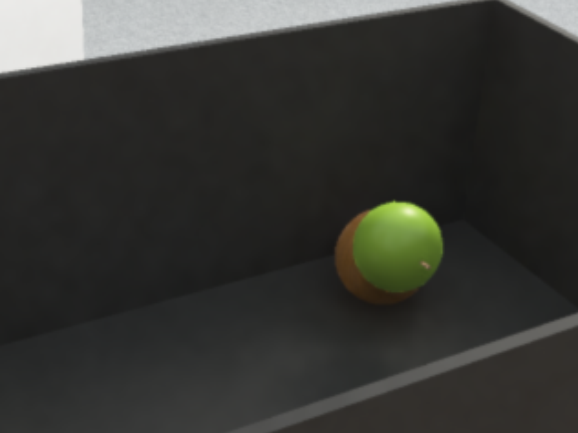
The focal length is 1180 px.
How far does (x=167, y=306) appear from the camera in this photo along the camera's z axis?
3.130ft

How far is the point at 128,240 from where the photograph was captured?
0.91 meters

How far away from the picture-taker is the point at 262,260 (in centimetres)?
99.3

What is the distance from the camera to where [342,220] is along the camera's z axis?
3.341 ft

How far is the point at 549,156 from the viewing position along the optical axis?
3.182ft

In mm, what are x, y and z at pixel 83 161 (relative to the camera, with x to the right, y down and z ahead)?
(-148, -40, 859)

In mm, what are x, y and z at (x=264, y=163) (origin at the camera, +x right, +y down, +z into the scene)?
(-20, -42, 945)

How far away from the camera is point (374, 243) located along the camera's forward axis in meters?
0.86

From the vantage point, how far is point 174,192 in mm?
913

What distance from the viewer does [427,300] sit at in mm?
979

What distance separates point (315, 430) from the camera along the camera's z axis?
0.52m
